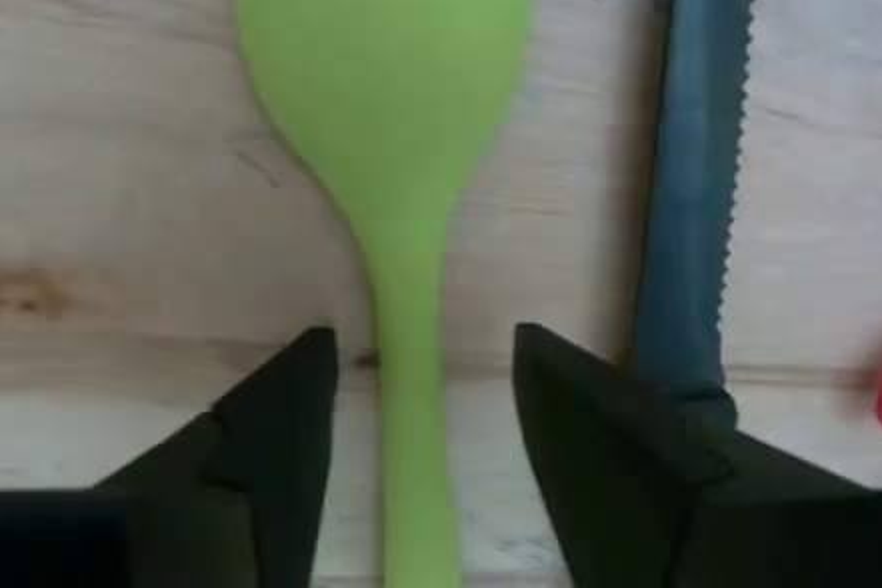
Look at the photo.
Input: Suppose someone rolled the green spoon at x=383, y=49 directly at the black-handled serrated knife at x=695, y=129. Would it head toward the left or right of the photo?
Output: right
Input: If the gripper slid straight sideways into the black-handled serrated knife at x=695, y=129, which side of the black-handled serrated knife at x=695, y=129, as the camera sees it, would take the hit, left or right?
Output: left
